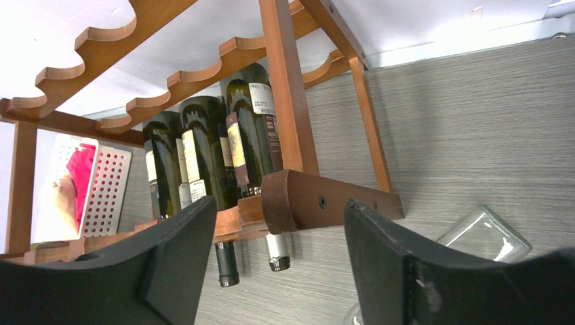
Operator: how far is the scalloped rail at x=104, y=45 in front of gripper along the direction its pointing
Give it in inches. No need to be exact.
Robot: 8 inches along the approach axis.
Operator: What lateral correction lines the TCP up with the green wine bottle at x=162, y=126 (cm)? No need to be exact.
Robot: Approximately 20 centimeters to the left.
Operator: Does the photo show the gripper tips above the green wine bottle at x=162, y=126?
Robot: No.
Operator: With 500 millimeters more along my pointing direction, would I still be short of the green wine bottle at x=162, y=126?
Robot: No.
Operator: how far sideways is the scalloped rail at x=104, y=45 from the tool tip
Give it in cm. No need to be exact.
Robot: 18 centimeters to the left.
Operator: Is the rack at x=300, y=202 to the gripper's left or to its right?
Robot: It's right for the rack at x=300, y=202.
